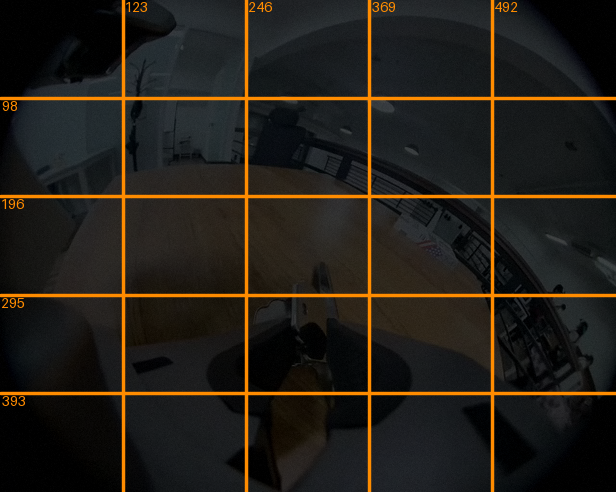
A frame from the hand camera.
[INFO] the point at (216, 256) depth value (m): 0.163
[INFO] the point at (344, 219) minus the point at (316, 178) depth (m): -0.349
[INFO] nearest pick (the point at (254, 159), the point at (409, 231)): point at (409, 231)
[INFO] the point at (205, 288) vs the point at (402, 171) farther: point at (402, 171)
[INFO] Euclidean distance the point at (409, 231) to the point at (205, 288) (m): 0.550
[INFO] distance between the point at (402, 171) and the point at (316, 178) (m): 0.510
